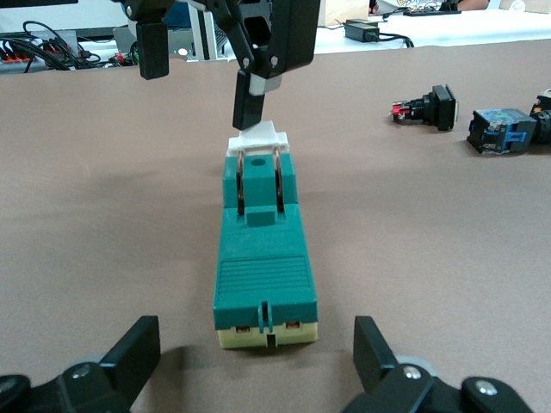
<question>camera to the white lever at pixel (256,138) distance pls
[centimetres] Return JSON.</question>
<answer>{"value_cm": 21.7}</answer>
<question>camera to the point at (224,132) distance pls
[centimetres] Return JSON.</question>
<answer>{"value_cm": 36.2}</answer>
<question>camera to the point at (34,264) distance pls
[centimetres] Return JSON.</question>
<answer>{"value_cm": 20.1}</answer>
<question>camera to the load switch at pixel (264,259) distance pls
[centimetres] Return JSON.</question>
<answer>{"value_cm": 15.3}</answer>
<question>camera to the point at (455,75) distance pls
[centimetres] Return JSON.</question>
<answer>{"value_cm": 51.8}</answer>
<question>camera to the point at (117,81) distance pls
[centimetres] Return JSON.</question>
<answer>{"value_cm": 55.6}</answer>
